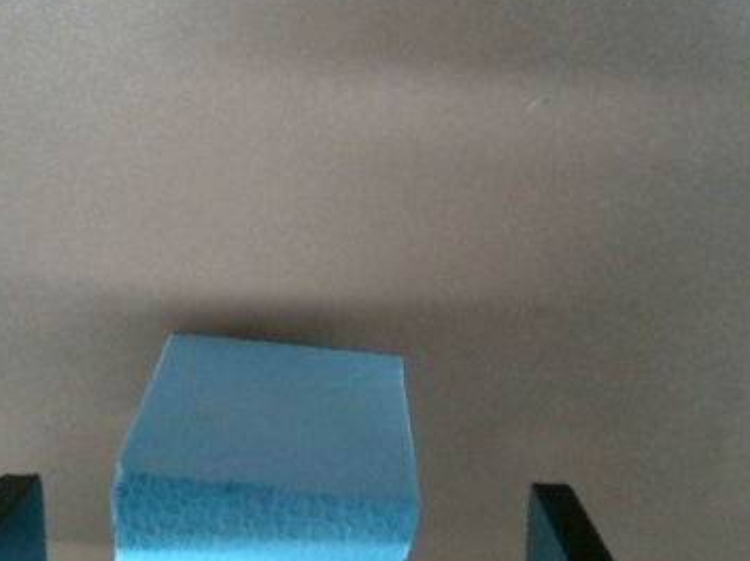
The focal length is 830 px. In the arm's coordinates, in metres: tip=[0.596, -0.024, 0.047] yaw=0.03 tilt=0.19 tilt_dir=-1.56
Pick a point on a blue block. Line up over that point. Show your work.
Blue block: at (268, 506)
Spot straight below the gripper: (286, 530)
Gap right in the image ≈ -0.002 m
Gap up in the image ≈ 0.015 m
Image right, in the arm's axes = (cos(yaw), sin(yaw)) = (cos(0.03), sin(0.03)) = (1.000, 0.030)
Image up, in the arm's axes = (-sin(yaw), cos(yaw)) = (-0.030, 1.000)
Move = gap right × image right + gap up × image up = -0.002 × (1.000, 0.030) + 0.015 × (-0.030, 1.000) = (-0.002, 0.015) m
New position = tip + move = (0.596, -0.024) + (-0.002, 0.015) = (0.594, -0.009) m
Length of the move = √((-0.002)² + 0.015²) = 0.015 m
Already lined up (within 0.02 m)? 0.015 < 0.02, so yes
